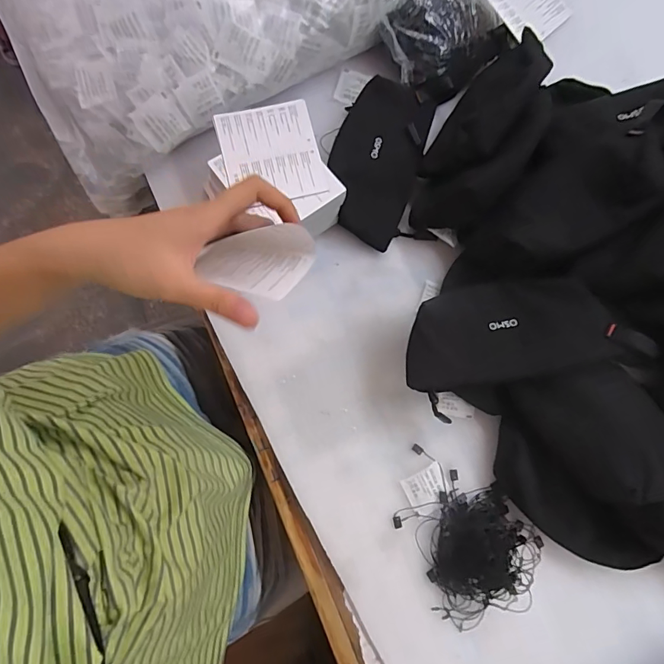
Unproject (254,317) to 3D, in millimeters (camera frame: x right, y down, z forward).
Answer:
(-47, -9, 269)

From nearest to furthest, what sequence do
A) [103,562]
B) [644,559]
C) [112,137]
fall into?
[103,562]
[644,559]
[112,137]

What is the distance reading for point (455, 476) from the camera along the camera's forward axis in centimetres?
43.0

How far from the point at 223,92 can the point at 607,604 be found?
620 millimetres

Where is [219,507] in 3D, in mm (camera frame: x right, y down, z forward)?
(-101, 159, 402)

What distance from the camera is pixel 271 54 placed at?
44.3 cm

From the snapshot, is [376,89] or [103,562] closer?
[103,562]

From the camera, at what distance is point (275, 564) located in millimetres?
488

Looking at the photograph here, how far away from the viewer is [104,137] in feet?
1.463

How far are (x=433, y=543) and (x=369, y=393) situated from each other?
151mm

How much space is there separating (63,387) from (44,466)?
0.121 meters

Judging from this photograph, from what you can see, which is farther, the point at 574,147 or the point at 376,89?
the point at 376,89

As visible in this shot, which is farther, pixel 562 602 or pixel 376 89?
pixel 376 89

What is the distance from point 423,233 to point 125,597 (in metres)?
0.415

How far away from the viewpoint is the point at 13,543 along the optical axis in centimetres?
24.7

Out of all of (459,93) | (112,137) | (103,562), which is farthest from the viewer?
(459,93)

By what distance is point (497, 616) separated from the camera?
402mm

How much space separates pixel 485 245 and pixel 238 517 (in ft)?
1.194

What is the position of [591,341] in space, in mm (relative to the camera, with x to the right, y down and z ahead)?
(231, 9, 381)

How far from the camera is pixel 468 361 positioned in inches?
15.57

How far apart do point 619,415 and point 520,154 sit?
0.855 feet

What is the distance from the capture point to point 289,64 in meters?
0.455

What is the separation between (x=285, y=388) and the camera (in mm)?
440
